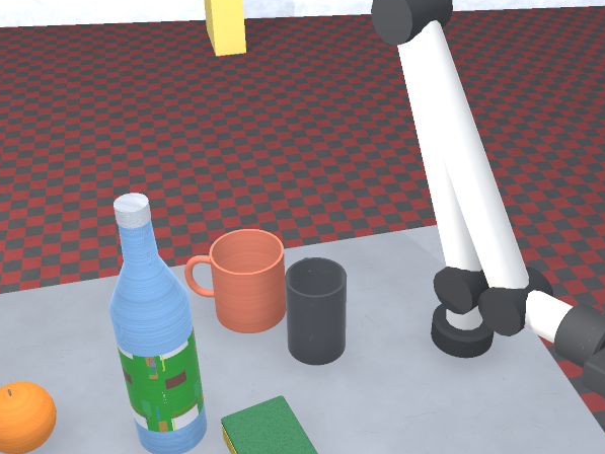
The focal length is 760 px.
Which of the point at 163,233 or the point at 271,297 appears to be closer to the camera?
the point at 271,297

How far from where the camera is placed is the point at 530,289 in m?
0.833

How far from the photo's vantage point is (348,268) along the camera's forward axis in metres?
1.058

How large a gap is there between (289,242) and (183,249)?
29.3 centimetres

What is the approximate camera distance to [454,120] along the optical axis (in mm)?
788

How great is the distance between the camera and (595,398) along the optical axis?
165.4cm

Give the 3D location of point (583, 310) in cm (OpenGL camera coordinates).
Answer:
(28.9, -8.6, -78.2)

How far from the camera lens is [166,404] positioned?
0.763 meters

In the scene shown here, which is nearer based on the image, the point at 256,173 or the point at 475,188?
the point at 475,188

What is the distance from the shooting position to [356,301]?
3.287 ft

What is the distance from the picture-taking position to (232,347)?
939 millimetres

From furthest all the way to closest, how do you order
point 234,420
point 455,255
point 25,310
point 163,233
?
point 163,233, point 25,310, point 455,255, point 234,420

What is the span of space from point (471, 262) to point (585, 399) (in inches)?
37.89

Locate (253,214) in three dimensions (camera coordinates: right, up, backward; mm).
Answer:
(-143, 37, -2244)

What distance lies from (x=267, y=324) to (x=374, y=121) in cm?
183.1

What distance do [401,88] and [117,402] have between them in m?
2.233

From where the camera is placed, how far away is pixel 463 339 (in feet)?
2.937

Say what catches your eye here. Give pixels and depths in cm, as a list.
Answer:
- mug [316, 314]: 86.3 cm
- bottle [155, 338]: 70.9 cm
